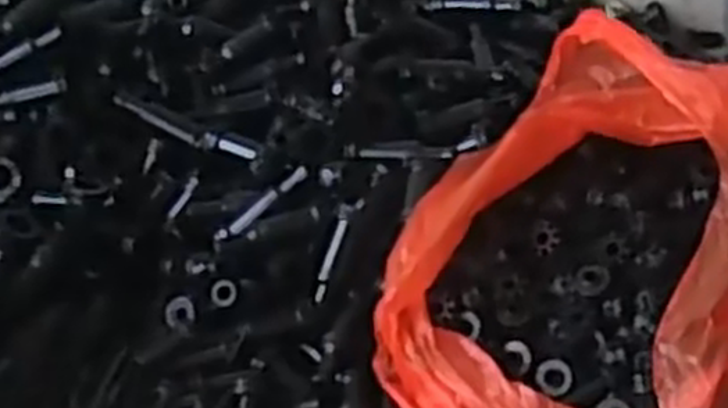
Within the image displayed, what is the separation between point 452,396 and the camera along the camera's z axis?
55.1 cm

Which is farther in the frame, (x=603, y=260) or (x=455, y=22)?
(x=455, y=22)

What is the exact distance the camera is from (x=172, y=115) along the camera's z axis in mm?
722

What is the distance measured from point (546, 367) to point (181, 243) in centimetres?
23.5

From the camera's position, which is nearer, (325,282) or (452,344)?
(452,344)

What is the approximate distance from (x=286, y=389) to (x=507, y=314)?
126mm

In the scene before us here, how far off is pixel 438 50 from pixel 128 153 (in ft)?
0.709

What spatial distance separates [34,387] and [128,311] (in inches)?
2.75

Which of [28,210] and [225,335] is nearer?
[225,335]

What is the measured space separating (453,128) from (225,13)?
20.3 centimetres

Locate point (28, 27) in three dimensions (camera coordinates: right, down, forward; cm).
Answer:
(-22.5, -11.9, 76.3)

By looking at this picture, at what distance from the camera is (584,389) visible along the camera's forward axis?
54.0cm

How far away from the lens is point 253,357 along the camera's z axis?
1.998 feet

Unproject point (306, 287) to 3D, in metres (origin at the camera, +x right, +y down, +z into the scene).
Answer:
(-0.032, 0.047, 0.620)

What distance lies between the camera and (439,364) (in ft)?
1.818

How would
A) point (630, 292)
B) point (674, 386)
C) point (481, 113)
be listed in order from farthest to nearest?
point (481, 113) → point (630, 292) → point (674, 386)

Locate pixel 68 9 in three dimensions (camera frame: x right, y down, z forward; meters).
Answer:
(-0.201, -0.133, 0.773)

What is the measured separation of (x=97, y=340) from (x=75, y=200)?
80mm

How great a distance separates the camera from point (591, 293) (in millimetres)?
567

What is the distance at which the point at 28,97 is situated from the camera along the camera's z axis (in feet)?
2.488

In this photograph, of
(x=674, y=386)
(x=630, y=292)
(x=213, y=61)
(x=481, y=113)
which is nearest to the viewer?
(x=674, y=386)

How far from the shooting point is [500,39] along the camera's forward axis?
0.750 meters

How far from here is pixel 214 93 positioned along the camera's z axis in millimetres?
733
